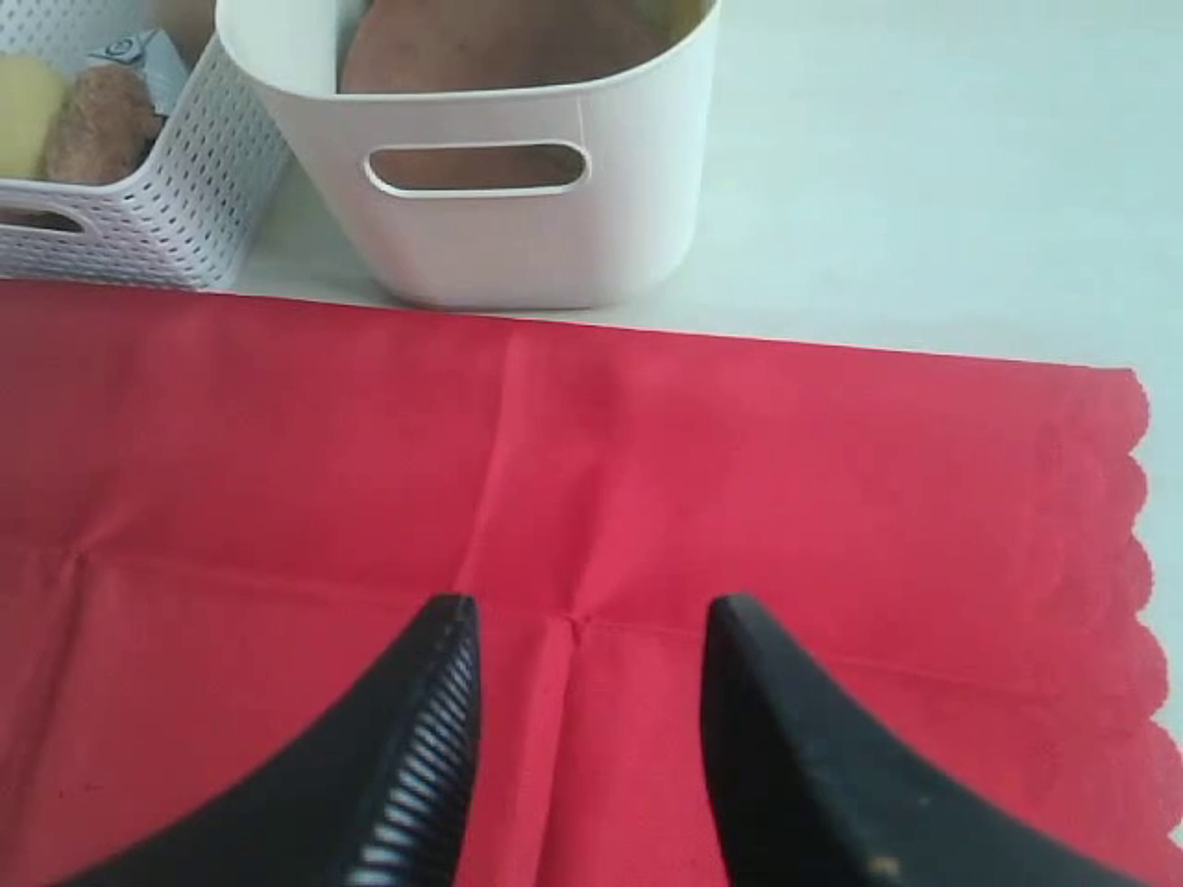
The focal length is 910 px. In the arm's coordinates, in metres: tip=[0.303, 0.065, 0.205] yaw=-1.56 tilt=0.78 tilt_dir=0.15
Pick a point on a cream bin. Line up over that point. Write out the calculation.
Cream bin: at (527, 239)
Where the gripper would land: (660, 759)
Gap right in the image ≈ -0.048 m
Gap up in the image ≈ 0.191 m
Image right, in the arm's axes = (cos(yaw), sin(yaw)) = (cos(-1.56), sin(-1.56)) = (0.011, -1.000)
Image up, in the arm's axes = (-sin(yaw), cos(yaw)) = (1.000, 0.011)
Move = gap right × image right + gap up × image up = -0.048 × (0.011, -1.000) + 0.191 × (1.000, 0.011) = (0.190, 0.050) m
Target = tip + move = (0.303, 0.065) + (0.190, 0.050) = (0.493, 0.115) m
Length of the move = √(0.190² + 0.050²) = 0.196 m
Lined up to begin with (within 0.02 m)? 0.196 ≥ 0.02, so no
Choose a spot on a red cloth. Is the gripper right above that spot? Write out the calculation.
Red cloth: at (592, 461)
Where the gripper would land: (660, 759)
Gap right in the image ≈ -0.026 m
Gap up in the image ≈ 0.114 m
Image right, in the arm's axes = (cos(yaw), sin(yaw)) = (cos(-1.56), sin(-1.56)) = (0.011, -1.000)
Image up, in the arm's axes = (-sin(yaw), cos(yaw)) = (1.000, 0.011)
Move = gap right × image right + gap up × image up = -0.026 × (0.011, -1.000) + 0.114 × (1.000, 0.011) = (0.114, 0.027) m
Target = tip + move = (0.303, 0.065) + (0.114, 0.027) = (0.417, 0.092) m
Length of the move = √(0.114² + 0.027²) = 0.117 m
Lined up (within 0.02 m)? 0.117 ≥ 0.02, so no
